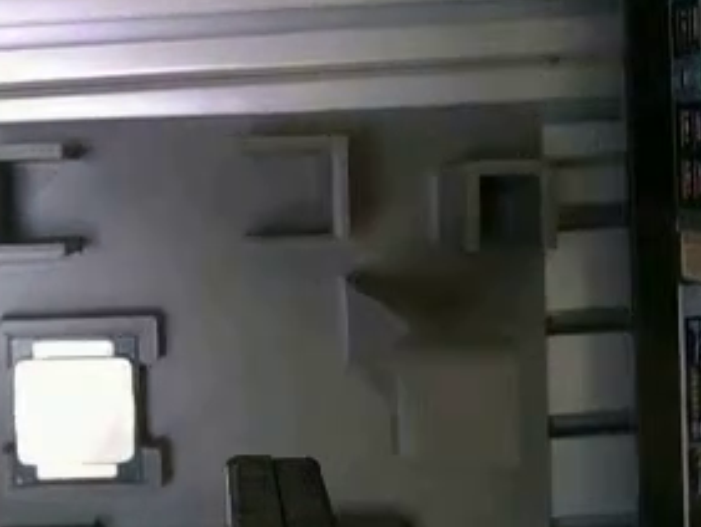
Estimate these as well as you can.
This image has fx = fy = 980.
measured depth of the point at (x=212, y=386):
0.355 m
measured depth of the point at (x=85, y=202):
0.342 m
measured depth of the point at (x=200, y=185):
0.348 m
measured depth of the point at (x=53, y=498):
0.338 m
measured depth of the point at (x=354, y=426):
0.365 m
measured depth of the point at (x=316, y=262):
0.356 m
